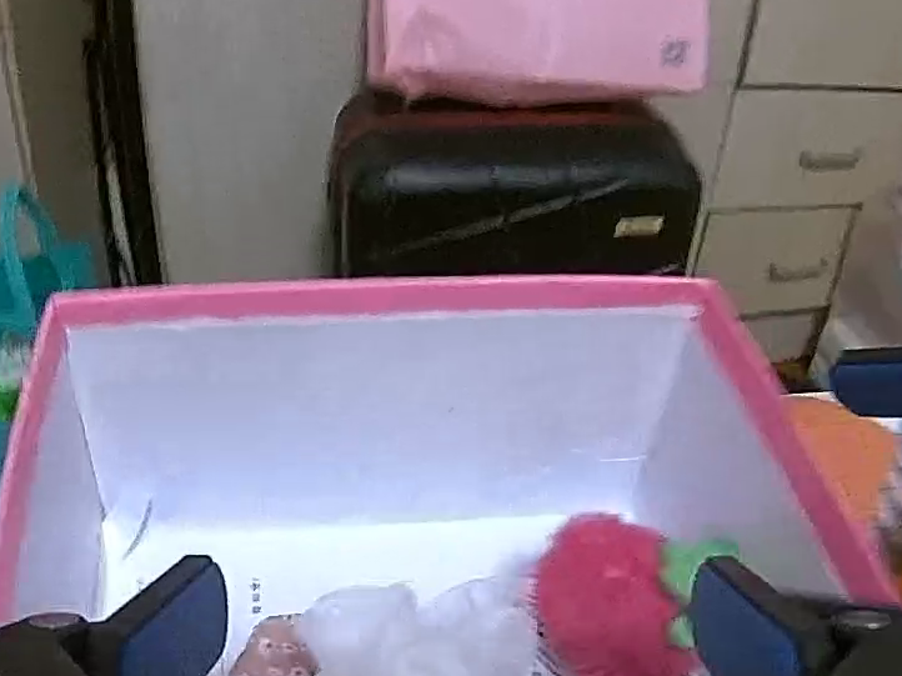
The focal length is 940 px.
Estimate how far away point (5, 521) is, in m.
0.194
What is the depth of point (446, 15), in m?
0.814
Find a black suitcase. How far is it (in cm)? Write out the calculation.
Pixel: (435, 189)
Opposite edges: (330, 183), (700, 183)
Span in pixels = 700 - 330 = 370 px
True span ≈ 36.0 cm
Depth = focal length · true span / span in pixels = 940 · 36.0 / 370 = 91.5 cm
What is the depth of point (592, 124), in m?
0.899
